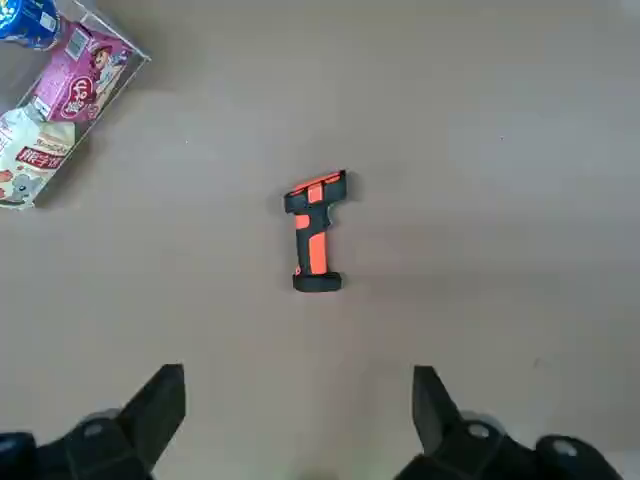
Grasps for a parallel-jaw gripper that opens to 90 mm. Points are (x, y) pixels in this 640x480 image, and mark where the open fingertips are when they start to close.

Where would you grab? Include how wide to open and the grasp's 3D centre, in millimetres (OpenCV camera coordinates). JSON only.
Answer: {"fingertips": [[290, 233], [333, 232]], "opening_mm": 69, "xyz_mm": [-16, -21, 630]}

